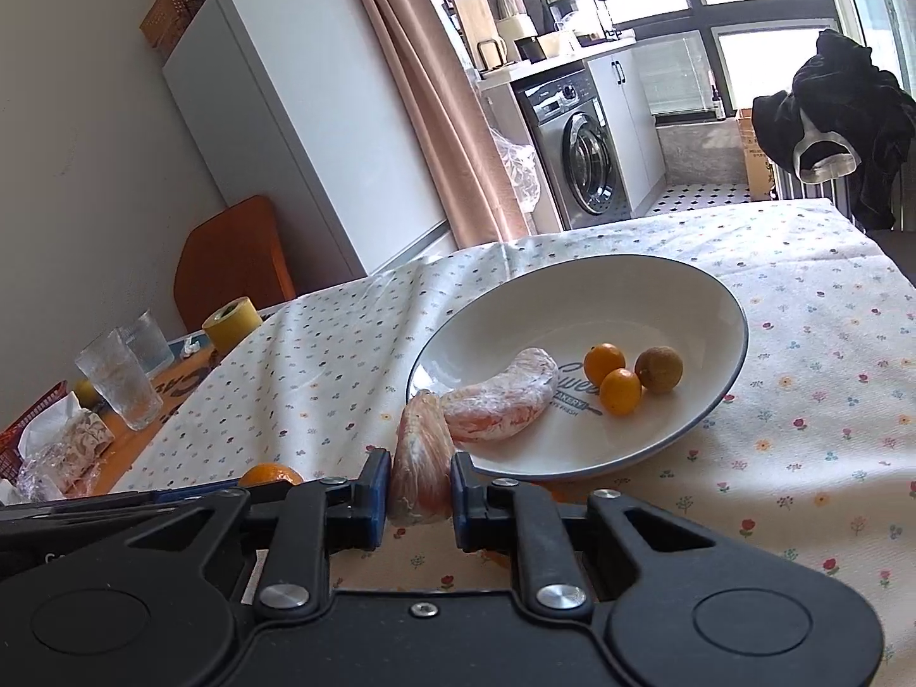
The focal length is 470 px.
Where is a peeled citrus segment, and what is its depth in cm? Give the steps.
Pixel: (419, 474)
Endpoints: (394, 456), (450, 460)
Size in pixels = sqrt((450 - 394)^2 + (460 - 456)^2) = 56 px
Actual size ≈ 1.6 cm
Distance = focal length * actual size / size in pixels = 470 * 1.6 / 56 = 13.4 cm
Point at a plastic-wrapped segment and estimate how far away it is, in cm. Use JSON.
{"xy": [504, 396], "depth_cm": 26.0}
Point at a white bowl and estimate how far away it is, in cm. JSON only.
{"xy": [720, 302], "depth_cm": 23.4}
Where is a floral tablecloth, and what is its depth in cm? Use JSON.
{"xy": [790, 436], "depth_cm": 18.1}
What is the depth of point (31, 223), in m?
0.961
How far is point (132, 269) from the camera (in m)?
1.202
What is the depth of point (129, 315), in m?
1.213
